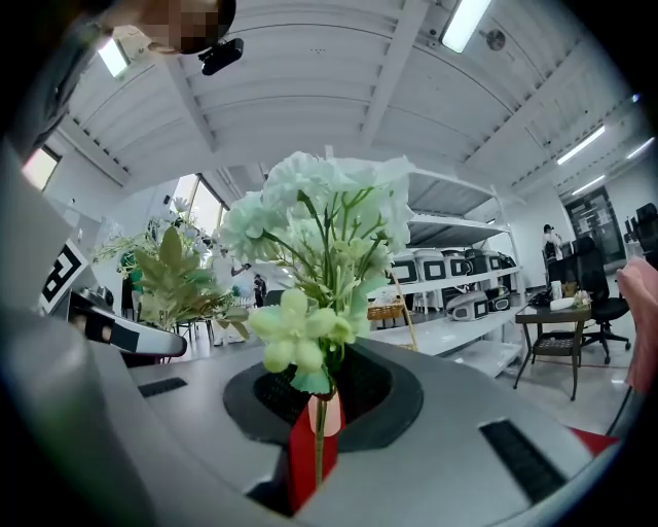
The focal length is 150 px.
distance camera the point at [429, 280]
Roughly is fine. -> 995 mm
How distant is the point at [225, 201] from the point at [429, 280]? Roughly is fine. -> 7341 mm
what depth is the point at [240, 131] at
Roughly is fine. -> 1366 mm
